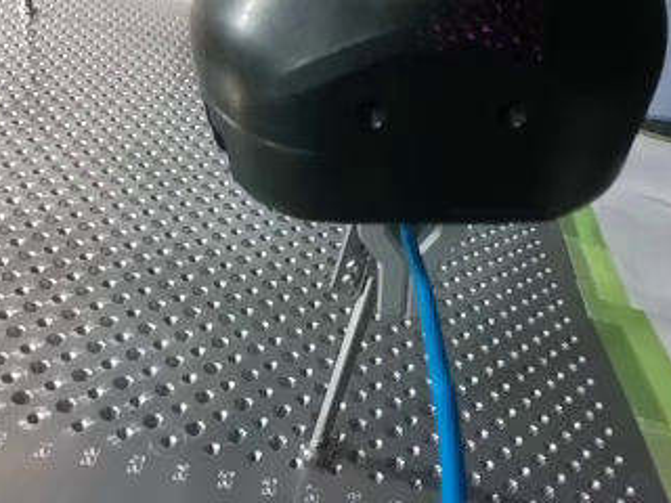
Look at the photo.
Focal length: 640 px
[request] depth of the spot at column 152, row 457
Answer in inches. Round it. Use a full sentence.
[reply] From where the picture was taken, the spot at column 152, row 457 is about 11 in away.
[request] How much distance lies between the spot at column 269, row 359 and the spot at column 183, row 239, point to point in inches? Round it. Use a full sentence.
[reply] The 3D distance between the spot at column 269, row 359 and the spot at column 183, row 239 comes to 5 in.
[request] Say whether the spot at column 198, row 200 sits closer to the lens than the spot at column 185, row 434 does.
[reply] nope
